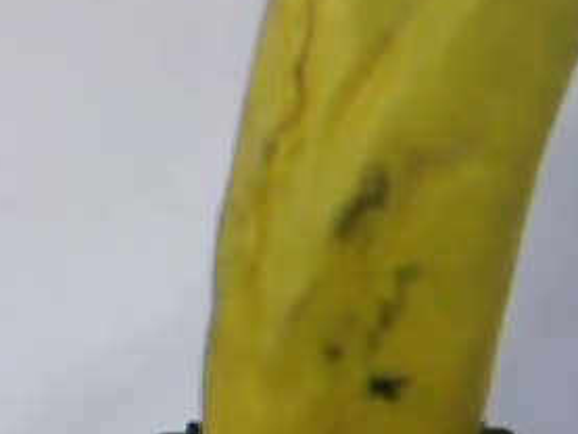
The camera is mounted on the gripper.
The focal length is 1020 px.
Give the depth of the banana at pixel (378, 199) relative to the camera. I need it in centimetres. The banana at pixel (378, 199) sits about 9.0 cm away.
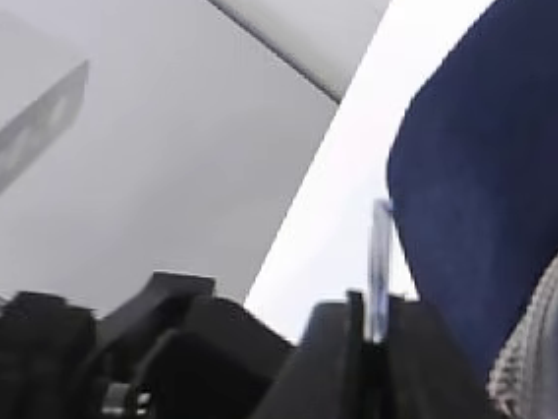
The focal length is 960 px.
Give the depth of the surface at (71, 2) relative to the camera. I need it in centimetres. The surface at (71, 2) sits about 112.6 cm away.
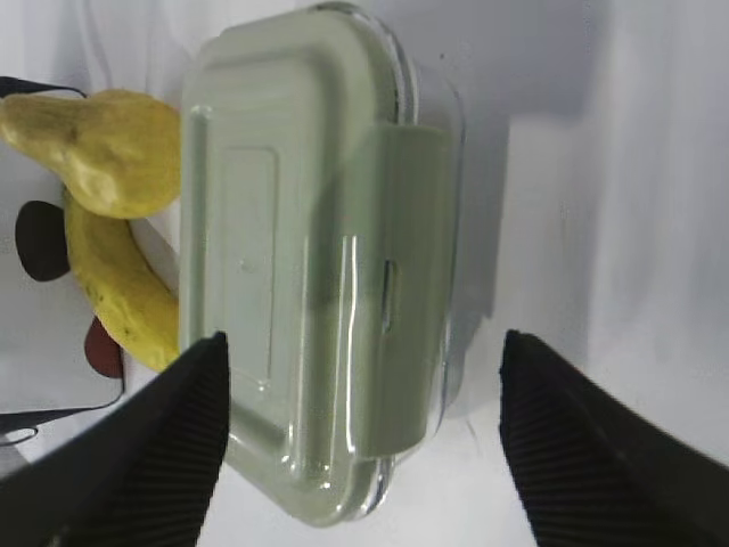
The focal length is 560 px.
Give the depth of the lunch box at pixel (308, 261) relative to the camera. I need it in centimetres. The lunch box at pixel (308, 261) sits about 14.5 cm away.
